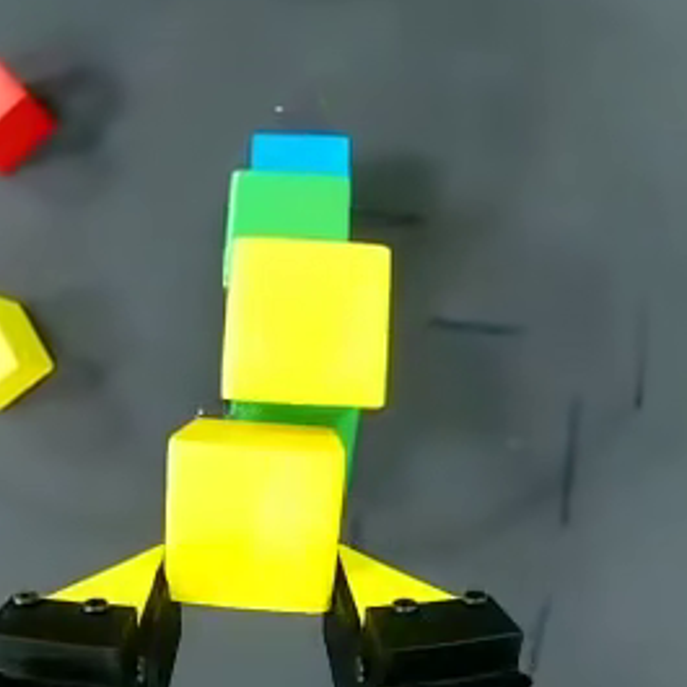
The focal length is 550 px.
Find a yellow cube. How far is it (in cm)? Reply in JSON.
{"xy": [309, 302], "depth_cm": 9.9}
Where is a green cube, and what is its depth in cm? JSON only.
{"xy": [286, 206], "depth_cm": 13.1}
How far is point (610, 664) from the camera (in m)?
0.180
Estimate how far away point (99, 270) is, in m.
0.191
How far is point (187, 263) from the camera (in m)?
0.190
